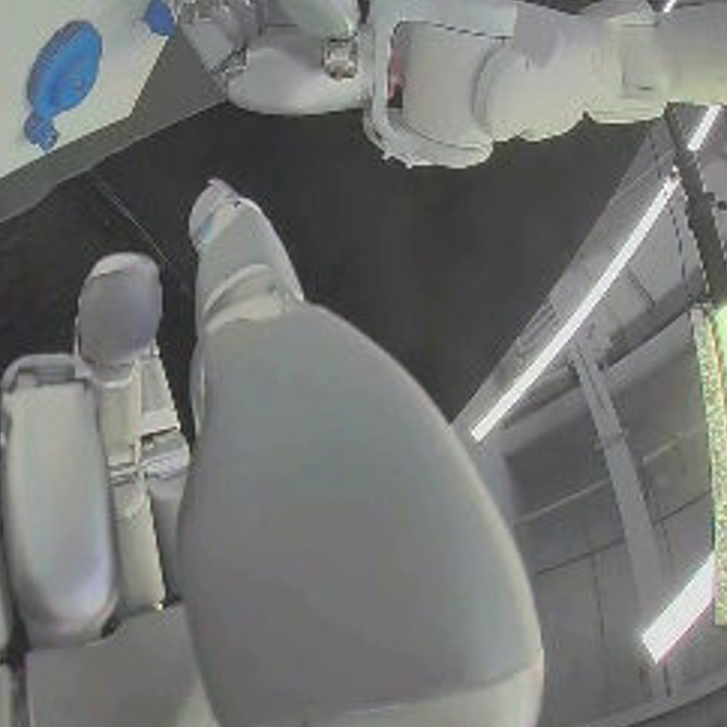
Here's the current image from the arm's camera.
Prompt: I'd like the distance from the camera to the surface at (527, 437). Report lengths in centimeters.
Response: 277.3 centimeters

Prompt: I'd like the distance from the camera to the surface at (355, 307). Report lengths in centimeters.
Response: 120.4 centimeters

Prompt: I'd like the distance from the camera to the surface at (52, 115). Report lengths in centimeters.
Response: 19.6 centimeters

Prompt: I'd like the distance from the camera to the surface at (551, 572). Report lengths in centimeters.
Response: 262.9 centimeters

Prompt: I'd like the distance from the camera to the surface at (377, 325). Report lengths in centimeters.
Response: 123.5 centimeters

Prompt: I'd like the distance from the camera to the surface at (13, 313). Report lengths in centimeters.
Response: 52.7 centimeters

